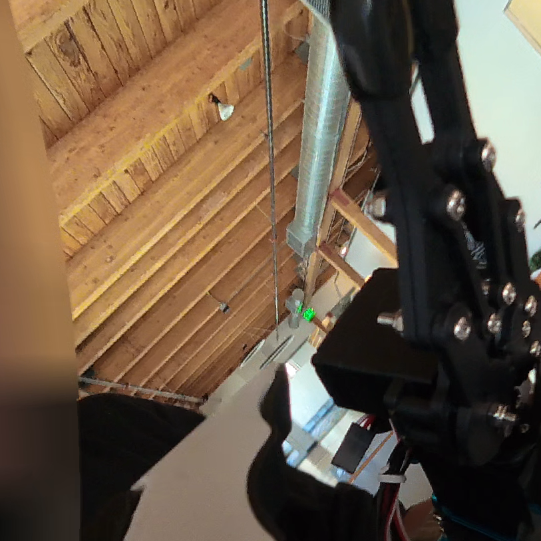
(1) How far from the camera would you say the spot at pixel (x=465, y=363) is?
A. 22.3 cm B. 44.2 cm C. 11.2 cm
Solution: C. 11.2 cm
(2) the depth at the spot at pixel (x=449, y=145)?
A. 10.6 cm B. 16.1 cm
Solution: A. 10.6 cm
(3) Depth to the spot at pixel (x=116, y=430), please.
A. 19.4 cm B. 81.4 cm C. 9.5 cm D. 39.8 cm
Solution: D. 39.8 cm
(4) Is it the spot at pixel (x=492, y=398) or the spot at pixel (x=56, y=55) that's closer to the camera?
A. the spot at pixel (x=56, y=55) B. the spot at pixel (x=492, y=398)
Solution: B. the spot at pixel (x=492, y=398)
